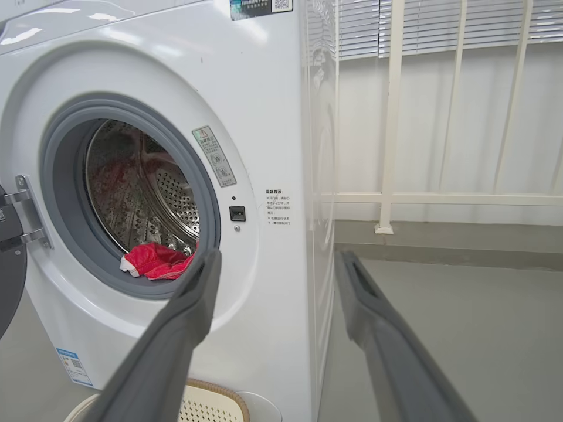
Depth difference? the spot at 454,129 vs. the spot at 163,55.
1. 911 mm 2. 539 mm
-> 1
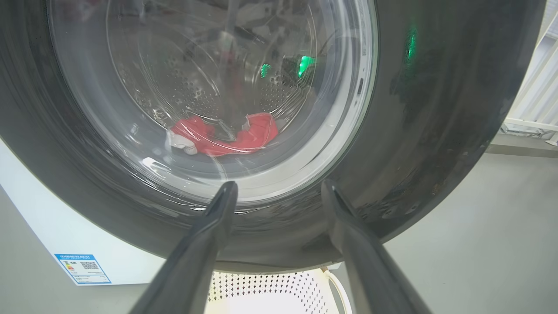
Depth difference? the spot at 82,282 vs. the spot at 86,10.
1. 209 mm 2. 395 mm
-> 1
